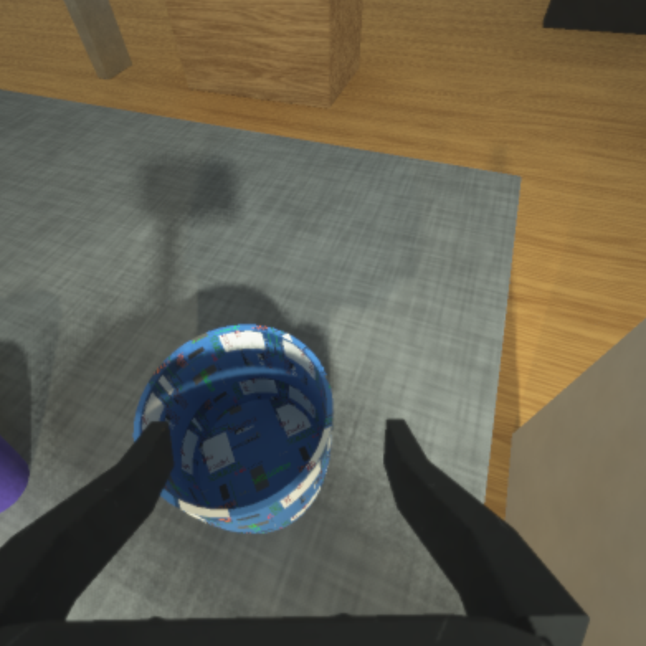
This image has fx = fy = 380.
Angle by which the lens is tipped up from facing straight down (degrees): 35
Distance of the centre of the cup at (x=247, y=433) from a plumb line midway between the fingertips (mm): 32
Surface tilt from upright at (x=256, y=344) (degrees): 0
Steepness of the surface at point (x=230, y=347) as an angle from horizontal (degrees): 90
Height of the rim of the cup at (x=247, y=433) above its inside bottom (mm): 83
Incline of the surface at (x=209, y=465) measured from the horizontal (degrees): 0
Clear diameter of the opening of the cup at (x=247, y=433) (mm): 86
